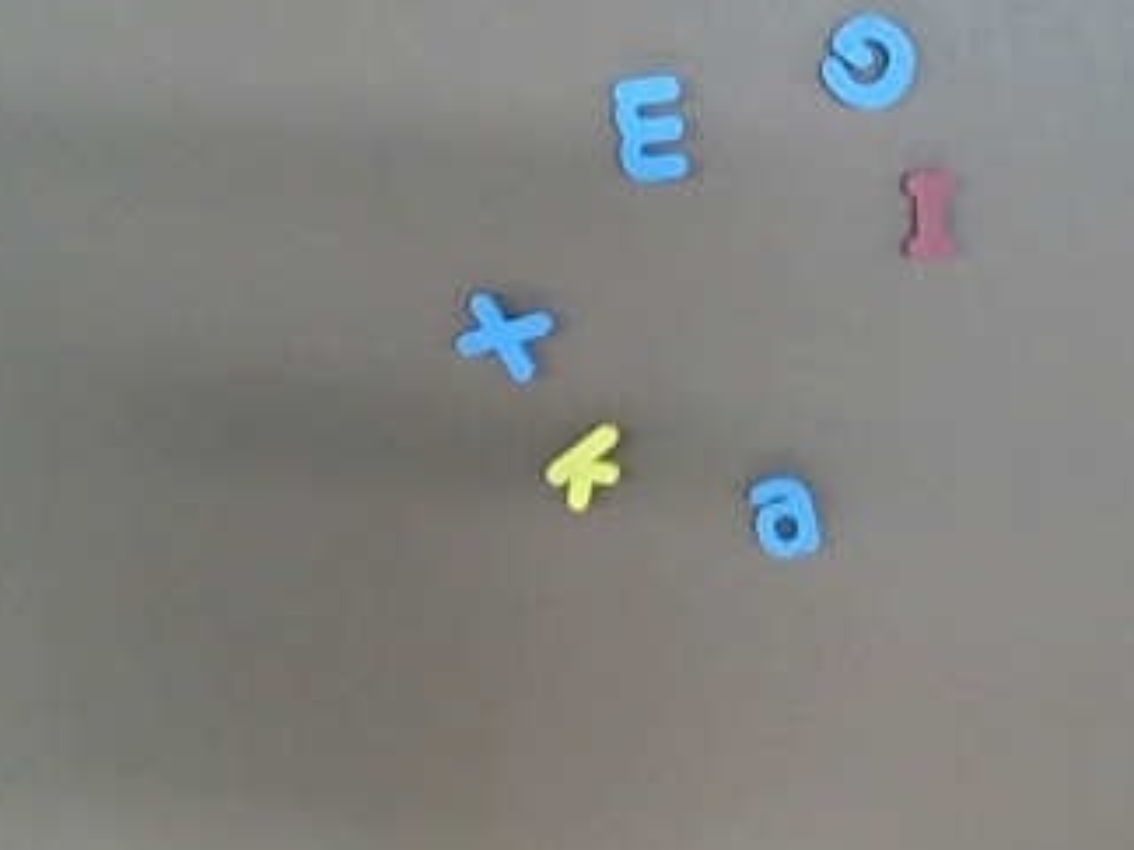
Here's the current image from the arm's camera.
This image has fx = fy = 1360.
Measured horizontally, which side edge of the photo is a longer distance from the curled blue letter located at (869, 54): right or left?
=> left
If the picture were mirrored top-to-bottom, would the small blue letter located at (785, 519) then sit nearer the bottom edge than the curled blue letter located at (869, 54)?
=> no
